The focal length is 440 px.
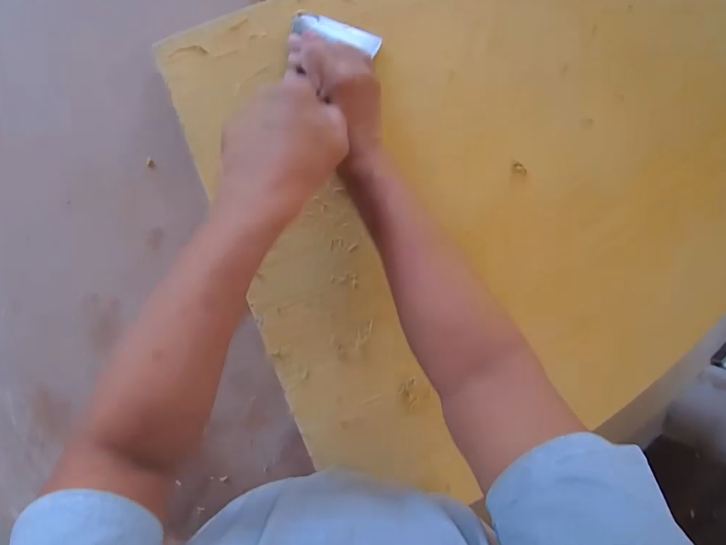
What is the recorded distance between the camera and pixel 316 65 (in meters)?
0.370

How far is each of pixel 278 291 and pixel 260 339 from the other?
2.21 inches

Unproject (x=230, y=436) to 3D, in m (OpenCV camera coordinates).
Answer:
(-0.146, 0.197, 0.483)

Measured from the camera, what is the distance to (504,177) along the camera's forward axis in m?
0.508

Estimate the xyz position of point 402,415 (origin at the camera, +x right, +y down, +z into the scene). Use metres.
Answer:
(0.054, 0.171, 0.516)

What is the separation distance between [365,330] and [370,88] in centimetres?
25.4

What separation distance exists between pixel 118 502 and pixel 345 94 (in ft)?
1.196

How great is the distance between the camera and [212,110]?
1.372 ft

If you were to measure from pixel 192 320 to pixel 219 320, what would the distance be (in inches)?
0.84

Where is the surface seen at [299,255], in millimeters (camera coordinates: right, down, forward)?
(-66, -18, 458)

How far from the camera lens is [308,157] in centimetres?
31.2

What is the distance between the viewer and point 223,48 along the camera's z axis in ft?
1.349

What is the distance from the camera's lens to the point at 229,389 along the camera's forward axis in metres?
0.476

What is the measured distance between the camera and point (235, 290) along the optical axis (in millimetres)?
296

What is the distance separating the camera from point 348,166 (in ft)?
1.286

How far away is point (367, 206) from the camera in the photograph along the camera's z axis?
1.283 feet

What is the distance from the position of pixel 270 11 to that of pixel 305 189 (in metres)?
0.258
